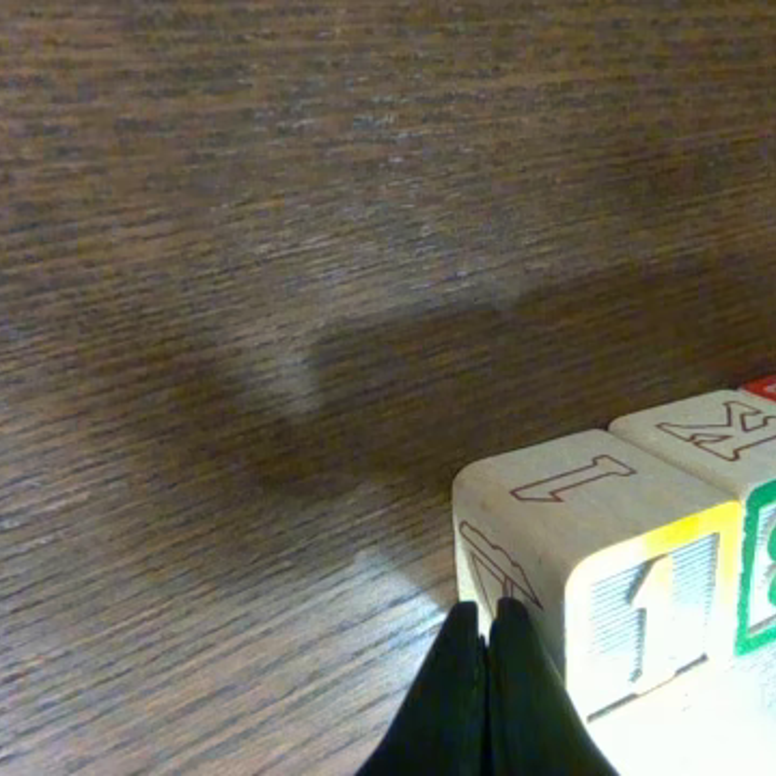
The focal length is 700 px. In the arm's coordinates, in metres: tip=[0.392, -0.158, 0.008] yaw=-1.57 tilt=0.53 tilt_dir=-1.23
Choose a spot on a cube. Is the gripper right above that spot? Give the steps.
Cube: pixel (593, 535)
Going straight down, the gripper lands at: (430, 570)
Error right in the picture ≈ 0.011 m
Error up in the picture ≈ 0.016 m
Picture right, in the arm's axes = (cos(yaw), sin(yaw)) = (cos(-1.57), sin(-1.57)) = (0.001, -1.000)
Picture up, in the arm's axes = (-sin(yaw), cos(yaw)) = (1.000, 0.001)
Move = error right × picture right + error up × picture up = 0.011 × (0.001, -1.000) + 0.016 × (1.000, 0.001) = (0.016, -0.011) m
New position = tip + move = (0.392, -0.158) + (0.016, -0.011) = (0.408, -0.169) m
Distance to move = √(0.016² + (-0.011)²) = 0.019 m
Lined up (within 0.02 m)? 0.019 < 0.02, so yes
